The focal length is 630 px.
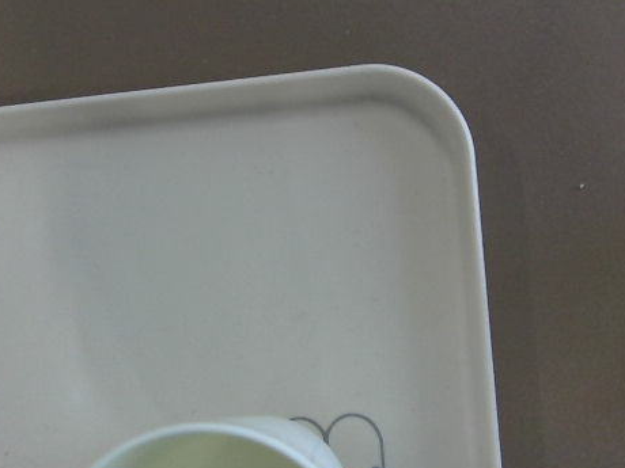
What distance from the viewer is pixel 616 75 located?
21.6cm

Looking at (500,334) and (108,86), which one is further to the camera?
(108,86)

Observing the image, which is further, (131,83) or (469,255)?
(131,83)

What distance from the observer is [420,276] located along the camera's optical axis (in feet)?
0.734

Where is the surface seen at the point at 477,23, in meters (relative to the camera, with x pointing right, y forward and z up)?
(0.059, 0.222, 0.075)

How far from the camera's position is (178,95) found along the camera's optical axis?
0.235m

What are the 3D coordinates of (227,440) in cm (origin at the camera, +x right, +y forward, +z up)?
(-2.8, 20.8, -6.8)

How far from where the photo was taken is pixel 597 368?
0.217 meters

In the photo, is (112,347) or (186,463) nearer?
(186,463)

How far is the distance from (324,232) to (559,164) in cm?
8.6

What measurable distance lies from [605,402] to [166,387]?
0.515ft

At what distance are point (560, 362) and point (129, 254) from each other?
0.161 m

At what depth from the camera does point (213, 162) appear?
0.770ft

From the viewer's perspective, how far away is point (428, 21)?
0.225m

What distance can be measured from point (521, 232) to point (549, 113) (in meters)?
0.043

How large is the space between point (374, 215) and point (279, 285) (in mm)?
43

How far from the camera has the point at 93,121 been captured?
0.240 meters

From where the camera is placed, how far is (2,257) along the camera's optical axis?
24.7 centimetres

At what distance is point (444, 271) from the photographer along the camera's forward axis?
0.222m

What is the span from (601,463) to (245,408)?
12.6 centimetres

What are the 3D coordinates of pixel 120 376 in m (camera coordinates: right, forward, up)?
(-0.073, 0.240, -0.054)
